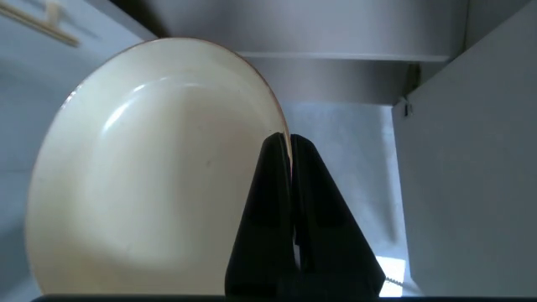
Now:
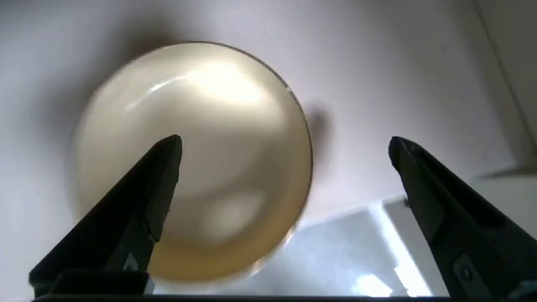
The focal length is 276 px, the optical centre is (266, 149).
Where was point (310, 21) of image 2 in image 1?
out of view
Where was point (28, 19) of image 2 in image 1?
out of view
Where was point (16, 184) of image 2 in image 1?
out of view
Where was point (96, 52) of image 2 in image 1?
out of view
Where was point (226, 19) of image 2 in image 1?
out of view
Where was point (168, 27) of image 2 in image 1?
out of view
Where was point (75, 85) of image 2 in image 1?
out of view
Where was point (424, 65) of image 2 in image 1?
out of view
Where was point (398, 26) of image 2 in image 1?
out of view
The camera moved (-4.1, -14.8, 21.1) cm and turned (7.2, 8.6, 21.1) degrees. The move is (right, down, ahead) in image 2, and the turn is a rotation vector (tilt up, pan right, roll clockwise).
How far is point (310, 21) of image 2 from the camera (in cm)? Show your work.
Same point in image 1: out of view, so can't triangulate
Depth: about 19.6 cm
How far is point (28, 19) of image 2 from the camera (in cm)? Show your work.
Same point in image 1: out of view, so can't triangulate
Depth: about 22.0 cm
